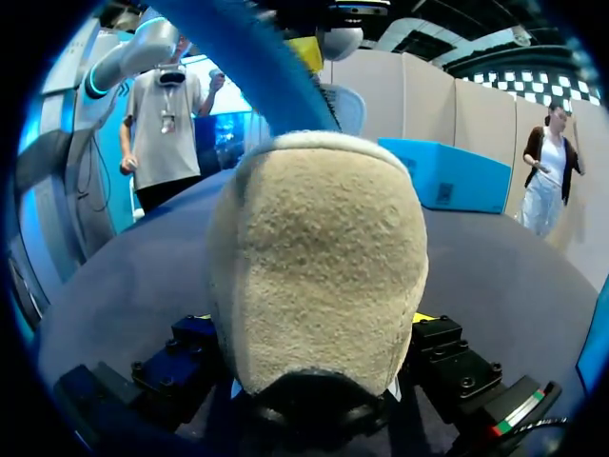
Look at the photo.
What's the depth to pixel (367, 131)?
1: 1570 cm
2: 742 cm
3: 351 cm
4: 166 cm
4: 166 cm
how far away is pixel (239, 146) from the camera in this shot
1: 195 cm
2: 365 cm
1: 195 cm
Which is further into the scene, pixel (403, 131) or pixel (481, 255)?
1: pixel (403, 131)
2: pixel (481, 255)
1: pixel (403, 131)
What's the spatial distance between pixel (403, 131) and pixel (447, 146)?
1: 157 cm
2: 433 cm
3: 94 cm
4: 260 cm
1: 157 cm
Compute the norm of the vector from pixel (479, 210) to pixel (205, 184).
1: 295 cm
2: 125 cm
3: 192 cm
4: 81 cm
4: 81 cm
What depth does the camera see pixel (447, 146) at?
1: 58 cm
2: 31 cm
2: 31 cm
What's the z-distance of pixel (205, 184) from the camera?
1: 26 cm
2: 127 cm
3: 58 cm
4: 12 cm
3: 58 cm
